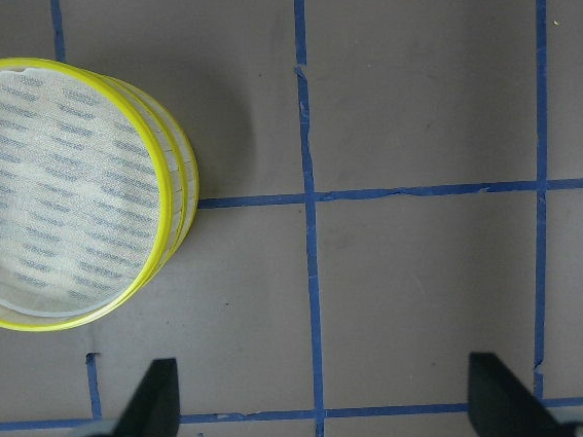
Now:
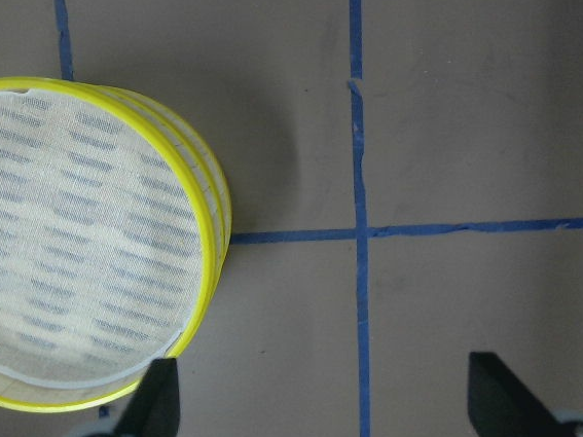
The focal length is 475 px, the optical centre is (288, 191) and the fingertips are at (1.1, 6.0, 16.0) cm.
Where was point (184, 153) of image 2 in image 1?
[149, 120]
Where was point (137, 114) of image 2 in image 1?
[112, 88]
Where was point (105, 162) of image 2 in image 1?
[86, 129]
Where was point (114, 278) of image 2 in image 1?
[93, 226]
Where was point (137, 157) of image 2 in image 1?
[111, 124]
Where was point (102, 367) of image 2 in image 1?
[83, 301]
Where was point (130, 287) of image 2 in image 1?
[106, 233]
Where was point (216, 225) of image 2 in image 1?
[175, 180]
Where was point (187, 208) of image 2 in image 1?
[152, 165]
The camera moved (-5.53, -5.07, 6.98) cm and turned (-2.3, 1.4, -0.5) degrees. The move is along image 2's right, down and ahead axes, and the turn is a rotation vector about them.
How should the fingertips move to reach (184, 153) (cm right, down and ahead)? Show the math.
Same point in image 1: (149, 120)
Lens distortion: small
With the camera's turn undone = (149, 120) rotated by (2.3, -1.4, 0.5) degrees = (136, 98)
Disparity in y = 98 - 153 = -55 px
Pixels from centre = 98 - 191 = -93 px
Depth = (focal length * move down - pixels from centre * move ahead) / disparity = (475 * (-5.07) - (-93) * 6.98) / (-55) = (-2408.25 - (-649.14)) / (-55) = -1759.11 / (-55) = 32.0 cm
Right of the camera = (x - centre x) * depth / focal length = (184 - 288) * 32.0 / 475 = -7.0 cm
Down from the camera = (y - centre y) * depth / focal length = (153 - 191) * 32.0 / 475 = -2.6 cm
From the fingertips = (right, down, depth) - fingertips = (-7.0, -2.6, 32.0) - (1.1, 6.0, 16.0) = (-8.1, -8.6, 16.0) cm
Is that point where the fingertips would close? no
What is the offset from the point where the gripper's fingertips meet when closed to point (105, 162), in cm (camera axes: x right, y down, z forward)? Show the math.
Same point in image 1: (86, 129)
Lens distortion: small
With the camera's turn undone = (86, 129) rotated by (2.3, -1.4, 0.5) degrees = (71, 107)
Disparity in y = 107 - 162 = -55 px
Pixels from centre = 107 - 191 = -84 px
Depth = (focal length * move down - pixels from centre * move ahead) / disparity = (475 * (-5.07) - (-84) * 6.98) / (-55) = (-2408.25 - (-586.32)) / (-55) = -1821.93 / (-55) = 33.1 cm
Right of the camera = (x - centre x) * depth / focal length = (105 - 288) * 33.1 / 475 = -12.8 cm
Down from the camera = (y - centre y) * depth / focal length = (162 - 191) * 33.1 / 475 = -2.0 cm
From the fingertips = (right, down, depth) - fingertips = (-12.8, -2.0, 33.1) - (1.1, 6.0, 16.0) = (-13.9, -8.0, 17.1) cm
Is that point where the fingertips would close? no
